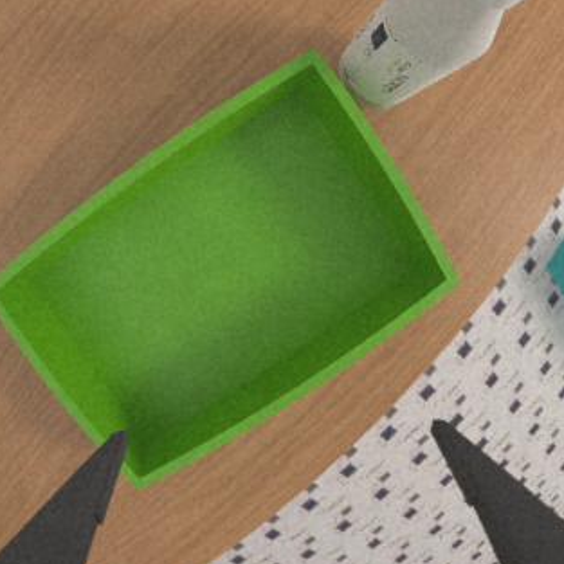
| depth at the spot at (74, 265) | 26.2 cm |
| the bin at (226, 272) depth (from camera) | 27.6 cm |
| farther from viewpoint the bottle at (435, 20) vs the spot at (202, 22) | the spot at (202, 22) |
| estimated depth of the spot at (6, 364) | 27.0 cm |
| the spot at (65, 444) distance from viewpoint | 28.7 cm |
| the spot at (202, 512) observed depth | 31.1 cm |
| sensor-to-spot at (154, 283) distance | 27.2 cm |
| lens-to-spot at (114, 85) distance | 24.8 cm |
